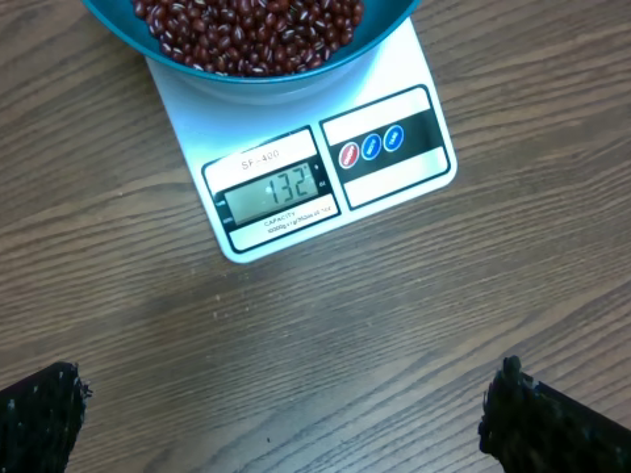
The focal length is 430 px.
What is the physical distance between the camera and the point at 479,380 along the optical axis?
28.6 cm

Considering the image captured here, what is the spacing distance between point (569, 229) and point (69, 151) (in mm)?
326

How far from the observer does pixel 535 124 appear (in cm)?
28.8

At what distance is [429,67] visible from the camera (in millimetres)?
278

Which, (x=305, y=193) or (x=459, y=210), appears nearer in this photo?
(x=305, y=193)

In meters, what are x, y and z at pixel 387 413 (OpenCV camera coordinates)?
(0.046, 0.115, 0.279)

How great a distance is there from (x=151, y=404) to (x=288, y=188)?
6.27 inches

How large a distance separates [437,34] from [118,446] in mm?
331

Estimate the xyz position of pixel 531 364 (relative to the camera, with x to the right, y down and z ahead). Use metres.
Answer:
(0.144, 0.085, 0.290)

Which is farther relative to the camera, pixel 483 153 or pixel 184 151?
pixel 483 153

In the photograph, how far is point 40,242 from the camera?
25.1 centimetres

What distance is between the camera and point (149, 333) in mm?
260

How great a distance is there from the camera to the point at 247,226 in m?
0.250

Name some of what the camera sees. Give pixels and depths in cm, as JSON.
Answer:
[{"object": "bowl", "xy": [251, 47], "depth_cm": 20.7}, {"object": "scale", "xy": [317, 157], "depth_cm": 25.1}]

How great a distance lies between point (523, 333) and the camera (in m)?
0.289

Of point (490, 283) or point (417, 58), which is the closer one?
point (417, 58)

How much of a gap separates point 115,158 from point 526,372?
30.0 cm

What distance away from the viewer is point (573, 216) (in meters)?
0.292
